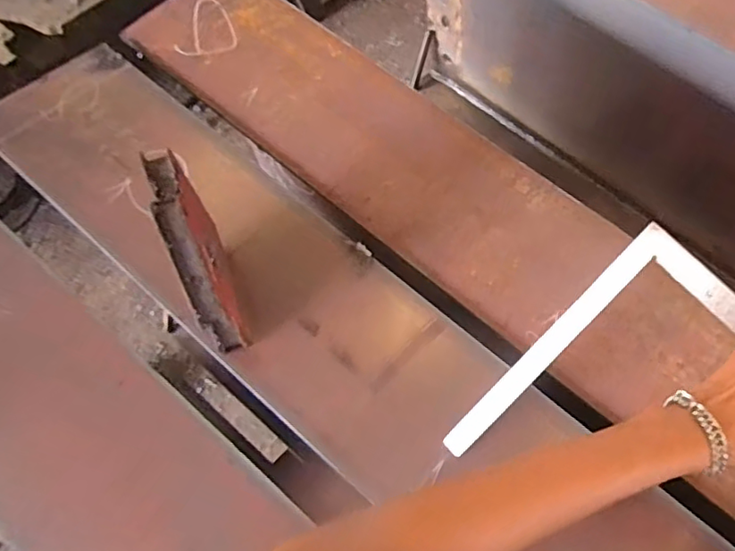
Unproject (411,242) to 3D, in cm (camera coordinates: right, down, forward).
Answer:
(5.2, -3.5, 66.2)

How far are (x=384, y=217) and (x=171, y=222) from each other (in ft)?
0.759

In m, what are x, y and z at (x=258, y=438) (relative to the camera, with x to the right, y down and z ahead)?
(-0.272, 0.429, 1.570)

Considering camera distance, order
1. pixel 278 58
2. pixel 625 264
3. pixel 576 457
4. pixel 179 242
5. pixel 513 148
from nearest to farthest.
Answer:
pixel 576 457 < pixel 625 264 < pixel 179 242 < pixel 278 58 < pixel 513 148

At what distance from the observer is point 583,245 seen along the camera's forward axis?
2.040ft

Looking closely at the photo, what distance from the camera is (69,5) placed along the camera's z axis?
1798mm

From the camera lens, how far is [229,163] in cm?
75.0

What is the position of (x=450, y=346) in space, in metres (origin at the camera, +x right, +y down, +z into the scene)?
(0.086, 0.072, 0.589)

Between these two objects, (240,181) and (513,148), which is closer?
(240,181)

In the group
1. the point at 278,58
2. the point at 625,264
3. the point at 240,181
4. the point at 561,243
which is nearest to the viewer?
the point at 625,264

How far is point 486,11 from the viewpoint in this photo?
1.163 m

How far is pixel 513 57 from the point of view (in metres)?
1.210

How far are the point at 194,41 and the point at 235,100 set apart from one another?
11.5cm

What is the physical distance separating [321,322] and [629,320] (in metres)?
0.316

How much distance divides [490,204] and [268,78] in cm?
33.8

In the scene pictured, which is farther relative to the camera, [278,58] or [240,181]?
[278,58]

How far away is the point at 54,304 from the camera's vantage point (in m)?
0.658

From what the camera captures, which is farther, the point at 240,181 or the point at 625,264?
the point at 240,181

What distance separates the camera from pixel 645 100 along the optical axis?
1111 millimetres

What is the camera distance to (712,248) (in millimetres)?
1121

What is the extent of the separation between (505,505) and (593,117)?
109.8 cm

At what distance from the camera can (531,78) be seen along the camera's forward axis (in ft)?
4.047

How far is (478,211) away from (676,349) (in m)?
0.260
